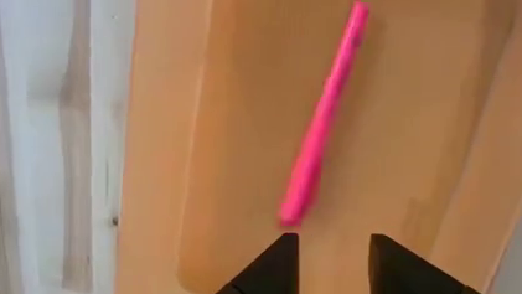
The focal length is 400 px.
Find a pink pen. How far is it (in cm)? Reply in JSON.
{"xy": [305, 174], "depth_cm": 25.2}
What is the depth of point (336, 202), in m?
0.258
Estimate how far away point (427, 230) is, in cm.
25.7
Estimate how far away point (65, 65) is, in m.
0.248
